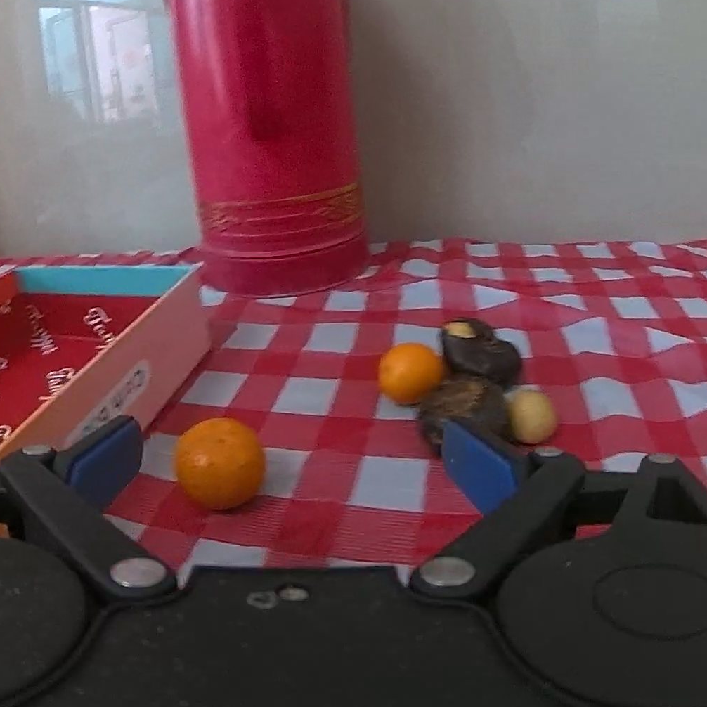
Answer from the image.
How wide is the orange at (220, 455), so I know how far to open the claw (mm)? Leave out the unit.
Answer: 36
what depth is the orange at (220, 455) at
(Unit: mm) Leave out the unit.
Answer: 195
